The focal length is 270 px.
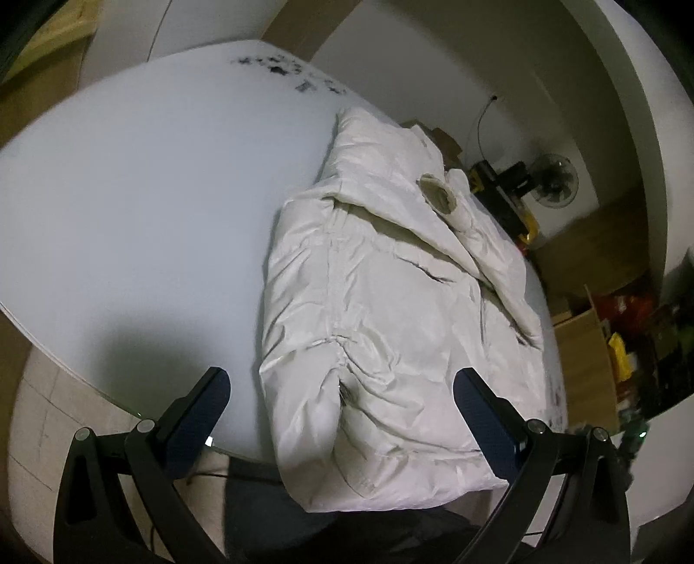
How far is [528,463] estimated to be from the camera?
47 millimetres

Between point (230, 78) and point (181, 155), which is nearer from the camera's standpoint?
point (181, 155)

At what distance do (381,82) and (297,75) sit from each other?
1455mm

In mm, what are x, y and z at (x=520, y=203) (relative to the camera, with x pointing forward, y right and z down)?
(1693, 1384, -698)

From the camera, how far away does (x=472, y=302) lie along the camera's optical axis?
1.073 ft

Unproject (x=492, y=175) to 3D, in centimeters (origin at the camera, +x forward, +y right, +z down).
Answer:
(158.4, 106.5, -84.8)

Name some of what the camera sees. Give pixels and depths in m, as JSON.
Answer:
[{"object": "sleeve cuff", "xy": [438, 193], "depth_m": 0.366}, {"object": "floor fan", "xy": [553, 178], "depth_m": 1.392}, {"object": "pale round table", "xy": [130, 195], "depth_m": 0.150}, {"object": "white puffy jacket", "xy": [391, 304], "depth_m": 0.226}]

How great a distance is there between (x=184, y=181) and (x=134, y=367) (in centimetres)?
16.1

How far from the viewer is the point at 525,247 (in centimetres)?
187.3

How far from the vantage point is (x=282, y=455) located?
0.122 meters

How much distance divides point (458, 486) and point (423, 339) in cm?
14.5

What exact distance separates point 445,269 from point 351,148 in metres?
0.198

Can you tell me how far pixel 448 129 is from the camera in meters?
1.645

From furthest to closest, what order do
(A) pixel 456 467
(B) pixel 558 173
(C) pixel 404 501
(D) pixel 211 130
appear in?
(B) pixel 558 173, (D) pixel 211 130, (A) pixel 456 467, (C) pixel 404 501

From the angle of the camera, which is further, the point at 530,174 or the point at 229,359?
the point at 530,174

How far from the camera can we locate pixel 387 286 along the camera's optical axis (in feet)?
0.764

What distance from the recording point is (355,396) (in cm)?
16.6

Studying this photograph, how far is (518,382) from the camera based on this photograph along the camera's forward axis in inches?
12.66
